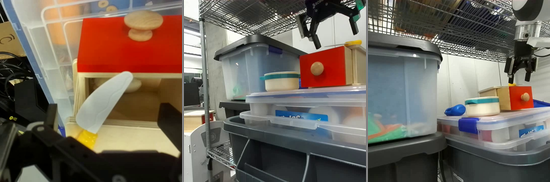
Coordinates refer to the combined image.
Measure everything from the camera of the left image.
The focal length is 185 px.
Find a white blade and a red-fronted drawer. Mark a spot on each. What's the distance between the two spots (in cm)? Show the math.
White blade: at (102, 103), depth ≈ 15.8 cm
Red-fronted drawer: at (137, 55), depth ≈ 15.6 cm
Difference in the image plane ≈ 4.9 cm
Depth difference = 15.8 − 15.6 = 0.2 cm
Straight-line distance = √(difference in the image plane² + depth difference²) = √(4.9² + 0.2²) = 4.9 cm
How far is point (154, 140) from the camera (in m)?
0.19
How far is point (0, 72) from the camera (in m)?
0.48
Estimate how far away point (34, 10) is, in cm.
22.2
